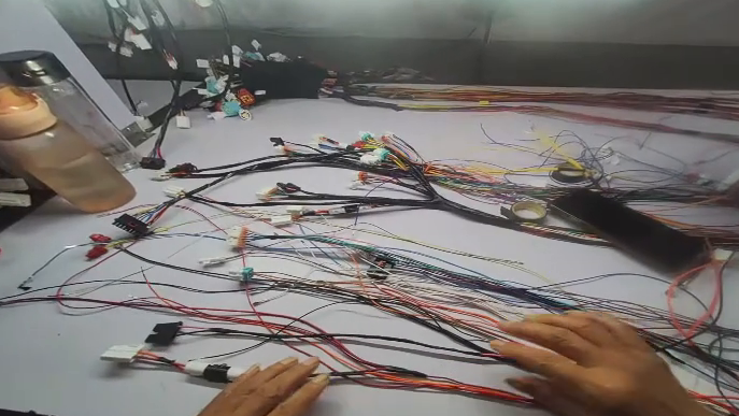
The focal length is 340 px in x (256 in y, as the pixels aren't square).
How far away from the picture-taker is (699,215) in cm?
40.9

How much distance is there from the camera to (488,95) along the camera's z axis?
782 millimetres

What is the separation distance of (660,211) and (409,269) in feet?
1.123

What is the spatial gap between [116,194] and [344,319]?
16.48 inches

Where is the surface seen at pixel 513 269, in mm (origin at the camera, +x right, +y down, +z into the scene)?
(159, 90, 354)

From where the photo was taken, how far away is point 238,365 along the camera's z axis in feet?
0.922

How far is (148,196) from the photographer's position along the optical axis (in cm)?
52.9

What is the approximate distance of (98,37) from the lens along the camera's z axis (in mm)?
664

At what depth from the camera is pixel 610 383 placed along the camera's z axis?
0.182 m

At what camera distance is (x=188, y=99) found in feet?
2.770

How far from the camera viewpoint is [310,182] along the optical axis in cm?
52.4

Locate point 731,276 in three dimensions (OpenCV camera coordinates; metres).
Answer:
(0.402, 0.101, 0.341)

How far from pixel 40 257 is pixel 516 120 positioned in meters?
0.765

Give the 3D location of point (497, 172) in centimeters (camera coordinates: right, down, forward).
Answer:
(19.6, -6.8, 51.5)

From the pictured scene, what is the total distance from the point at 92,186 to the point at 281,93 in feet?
1.568

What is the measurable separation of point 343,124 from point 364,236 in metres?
0.368

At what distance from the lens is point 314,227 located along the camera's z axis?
44.5 cm
